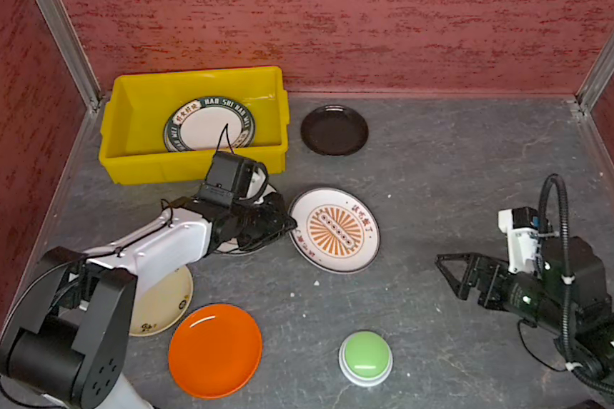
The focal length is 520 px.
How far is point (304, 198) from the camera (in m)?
0.965
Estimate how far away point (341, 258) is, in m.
0.929
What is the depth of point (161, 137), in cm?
113.8
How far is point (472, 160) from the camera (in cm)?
113.3
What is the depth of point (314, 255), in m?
0.906
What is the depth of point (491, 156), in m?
1.137
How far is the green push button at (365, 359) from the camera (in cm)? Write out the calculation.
Opposite edges: (337, 359), (393, 359)
Physical size ≈ 9.1 cm
Apparent size = 393 − 337 = 56 px
Distance from the camera = focal length × physical size / apparent size = 520 × 9.1 / 56 = 84.5 cm
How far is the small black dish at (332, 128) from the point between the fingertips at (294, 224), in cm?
31.0
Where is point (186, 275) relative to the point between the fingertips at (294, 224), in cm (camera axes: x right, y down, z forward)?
-19.2, 9.2, 0.2
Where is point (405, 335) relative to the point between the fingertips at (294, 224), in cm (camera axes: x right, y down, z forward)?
19.2, 18.3, -4.2
